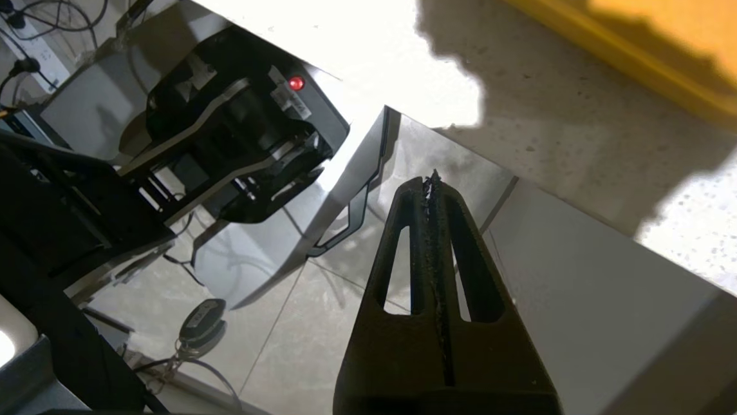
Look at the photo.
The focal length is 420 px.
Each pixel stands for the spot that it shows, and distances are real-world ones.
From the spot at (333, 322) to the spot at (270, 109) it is 0.76 m.
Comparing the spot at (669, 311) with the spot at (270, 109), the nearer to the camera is the spot at (669, 311).
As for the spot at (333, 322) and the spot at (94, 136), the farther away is the spot at (333, 322).
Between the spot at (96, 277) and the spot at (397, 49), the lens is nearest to the spot at (397, 49).
